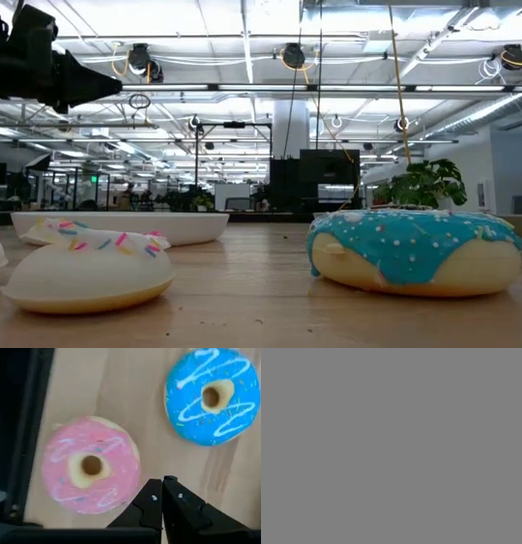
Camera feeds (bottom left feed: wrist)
Work out how far the pink-iced donut located at (91,465) is from the camera's viewpoint. Report lengths in mm. Tell me briefly.
The depth of the pink-iced donut located at (91,465) is 191 mm.
What's the distance from my viewpoint to the blue-iced donut located at (212,395) in mm? Tell me briefly.
The camera sees the blue-iced donut located at (212,395) at a depth of 181 mm.
Work out how much farther pixel (253,475) lies from the camera than pixel (247,380) does. Report lengths in mm. Tell me briefly.
Seen from the camera, pixel (253,475) lies further off than pixel (247,380) by about 37 mm.
Please tell me the depth of pixel (49,434) as seen from the camera. Report lengths in mm. Tell me briefly.
The z-distance from the camera to pixel (49,434) is 194 mm.
In the actual world, the pink-iced donut located at (91,465) is how far from the blue-iced donut located at (212,395) in mm? Tell me briefly.
The pink-iced donut located at (91,465) and the blue-iced donut located at (212,395) are 120 mm apart.
From this vantage point, how far off is pixel (243,406) in mm? Tell me briefly.
Relative to the camera, pixel (243,406) sits at a depth of 172 mm.
Camera-to-pixel (239,463) range in mm? Tell me briefly.
The distance from the camera to pixel (239,463) is 204 mm.
